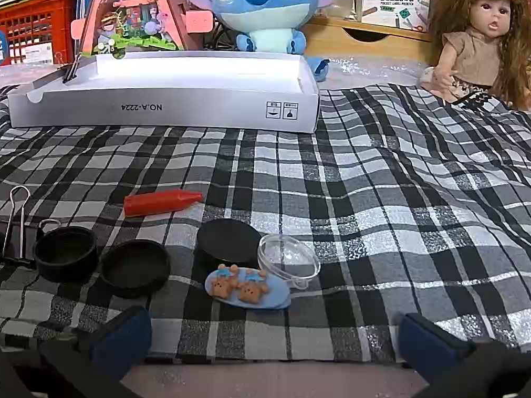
Query: If a scanner bar swept this photo starting at its right side, which would it pass over later, the black lid or the doll?
Result: the black lid
Query: Suppose someone exchanges the positions of the black lid and the doll; where would the doll sit relative to the black lid in the photo, left or right?
Result: left
Query: If a depth image from this camera shows near things brighter, would the black lid appear darker than the doll?
Result: no
Query: Would a line sliding down from the top of the photo reach the black lid before the doll?
Result: no
Query: To get the black lid sharp after focusing on the doll, would the focus have to move farther out?
Result: no
